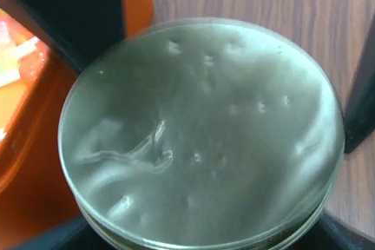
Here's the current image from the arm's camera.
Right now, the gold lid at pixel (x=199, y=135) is 0.061 metres from the gripper tips.
